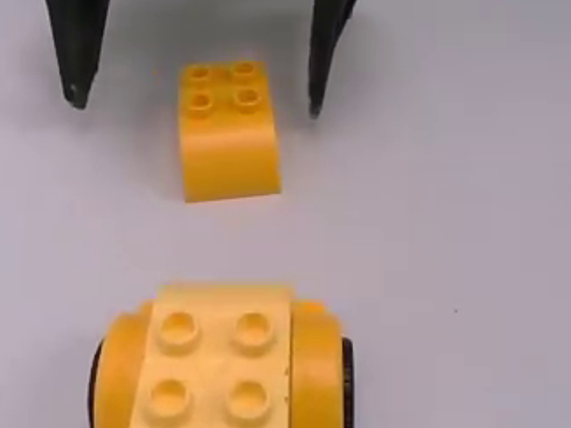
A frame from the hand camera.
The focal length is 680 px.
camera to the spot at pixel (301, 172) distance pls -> Close to 23.9cm.
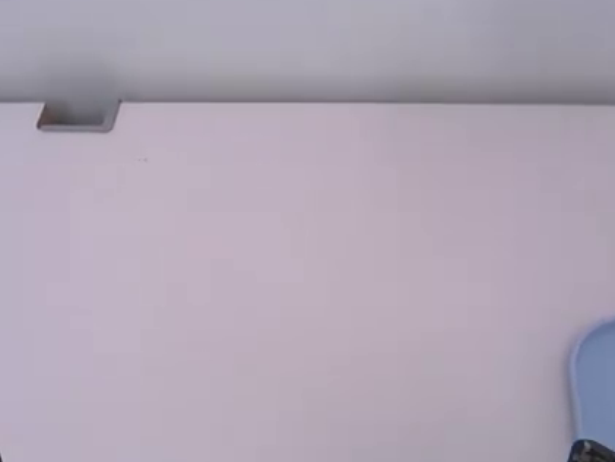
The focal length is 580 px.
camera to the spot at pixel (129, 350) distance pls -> Close to 34.9cm.
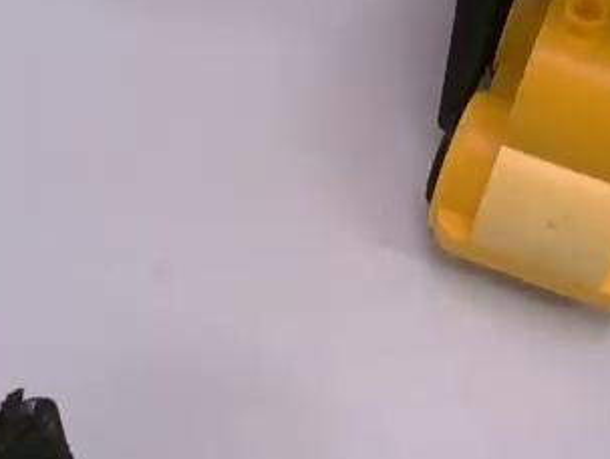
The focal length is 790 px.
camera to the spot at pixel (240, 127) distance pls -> Close to 22.1cm.
